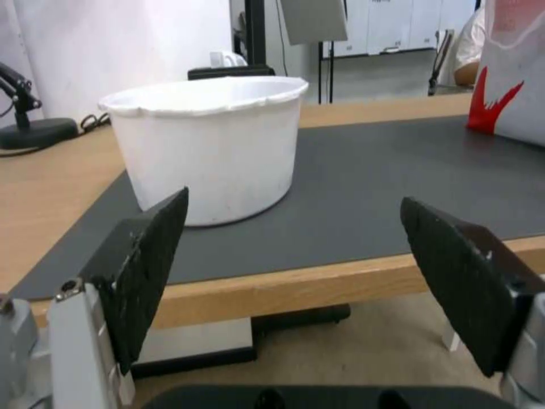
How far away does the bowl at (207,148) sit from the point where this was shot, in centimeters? 25.4
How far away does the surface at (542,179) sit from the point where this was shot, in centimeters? 35.5
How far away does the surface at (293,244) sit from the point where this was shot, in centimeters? 26.8
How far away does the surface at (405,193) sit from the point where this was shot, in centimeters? 33.8
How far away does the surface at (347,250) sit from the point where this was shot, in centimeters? 25.7
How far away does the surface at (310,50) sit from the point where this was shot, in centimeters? 299.5
